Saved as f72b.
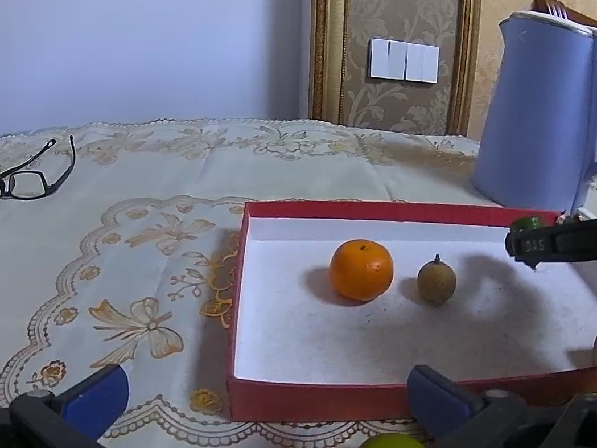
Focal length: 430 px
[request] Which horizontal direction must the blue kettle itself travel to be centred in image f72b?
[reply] left
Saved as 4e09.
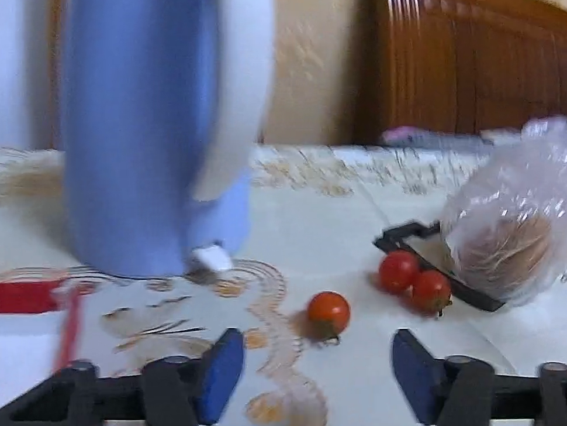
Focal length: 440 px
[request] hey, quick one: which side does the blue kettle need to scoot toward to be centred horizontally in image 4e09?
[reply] right
